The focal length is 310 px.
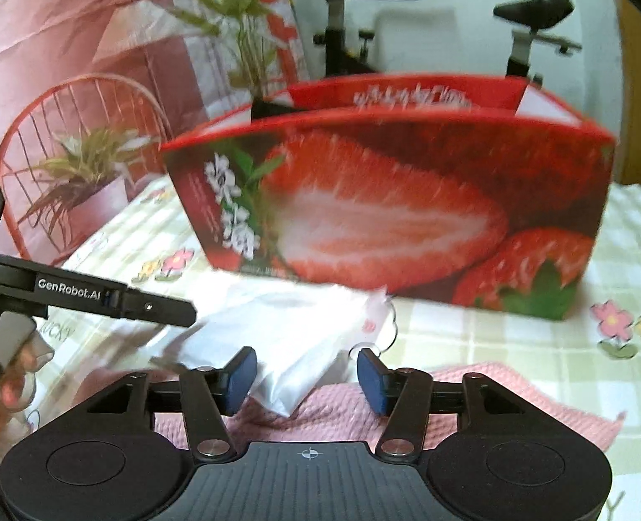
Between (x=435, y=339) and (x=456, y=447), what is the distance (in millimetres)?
142

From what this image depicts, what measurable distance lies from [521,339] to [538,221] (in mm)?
78

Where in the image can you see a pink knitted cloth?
[443, 428]

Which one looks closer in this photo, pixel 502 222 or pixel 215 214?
pixel 502 222

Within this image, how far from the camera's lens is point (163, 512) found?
0.033m

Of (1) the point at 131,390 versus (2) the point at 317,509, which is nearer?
(2) the point at 317,509

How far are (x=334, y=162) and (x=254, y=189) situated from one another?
0.065 meters

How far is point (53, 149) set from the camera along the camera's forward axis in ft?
1.333

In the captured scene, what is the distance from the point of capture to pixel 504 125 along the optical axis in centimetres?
11.8

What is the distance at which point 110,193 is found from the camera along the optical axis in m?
0.538

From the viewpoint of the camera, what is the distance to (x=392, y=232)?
185 mm

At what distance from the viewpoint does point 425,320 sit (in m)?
0.198

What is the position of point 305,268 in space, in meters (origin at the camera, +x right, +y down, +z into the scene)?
(-0.012, 0.006, 0.237)

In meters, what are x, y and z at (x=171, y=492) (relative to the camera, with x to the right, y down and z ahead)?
(-0.025, 0.039, 0.038)

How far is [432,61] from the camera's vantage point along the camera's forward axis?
0.955 m

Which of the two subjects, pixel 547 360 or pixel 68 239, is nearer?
pixel 547 360

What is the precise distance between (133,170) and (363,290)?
0.594 meters

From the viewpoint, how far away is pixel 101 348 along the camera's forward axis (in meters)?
0.234
